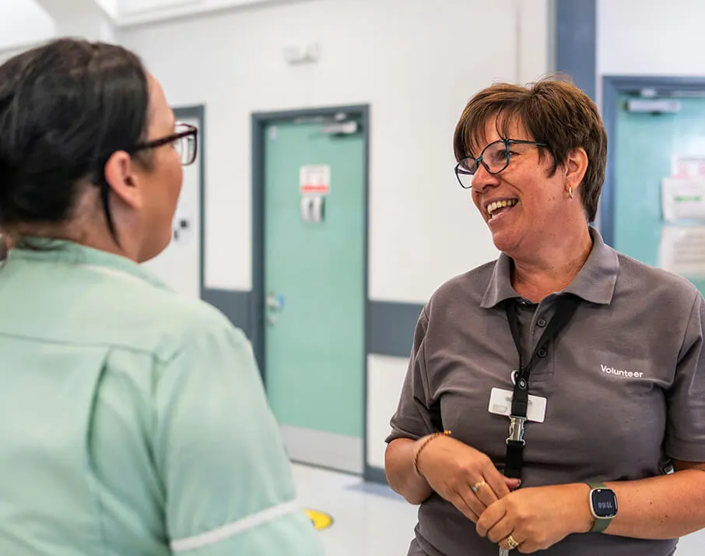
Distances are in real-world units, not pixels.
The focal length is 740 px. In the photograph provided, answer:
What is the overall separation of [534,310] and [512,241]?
146mm

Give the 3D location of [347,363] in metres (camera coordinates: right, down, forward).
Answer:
(-0.03, 0.54, 4.65)

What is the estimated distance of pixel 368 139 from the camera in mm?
4402

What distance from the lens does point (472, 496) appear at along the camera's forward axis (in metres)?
1.33

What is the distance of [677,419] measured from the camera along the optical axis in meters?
1.34

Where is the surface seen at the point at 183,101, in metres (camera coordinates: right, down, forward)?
(-1.22, -1.27, 5.34)

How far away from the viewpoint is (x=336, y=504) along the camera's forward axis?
13.4 feet

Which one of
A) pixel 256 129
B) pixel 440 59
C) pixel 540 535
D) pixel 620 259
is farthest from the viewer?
pixel 256 129

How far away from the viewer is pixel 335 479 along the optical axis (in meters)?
4.53

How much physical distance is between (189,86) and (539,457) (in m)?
4.55

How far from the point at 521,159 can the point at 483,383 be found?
1.47 feet

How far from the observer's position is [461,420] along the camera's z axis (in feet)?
4.67

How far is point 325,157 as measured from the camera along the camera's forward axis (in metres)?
4.70

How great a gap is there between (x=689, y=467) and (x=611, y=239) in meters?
2.80

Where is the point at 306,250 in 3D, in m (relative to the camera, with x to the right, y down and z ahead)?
(-0.30, -0.18, 4.80)

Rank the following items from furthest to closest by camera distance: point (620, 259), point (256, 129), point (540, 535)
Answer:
point (256, 129), point (620, 259), point (540, 535)

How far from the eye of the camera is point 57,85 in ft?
2.62

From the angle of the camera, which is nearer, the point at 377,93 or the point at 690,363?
the point at 690,363

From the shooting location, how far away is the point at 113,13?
17.9 ft

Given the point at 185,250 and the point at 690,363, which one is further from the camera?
the point at 185,250

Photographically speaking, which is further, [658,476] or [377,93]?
[377,93]

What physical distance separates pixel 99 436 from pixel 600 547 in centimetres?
96

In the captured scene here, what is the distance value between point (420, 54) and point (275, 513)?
12.3ft
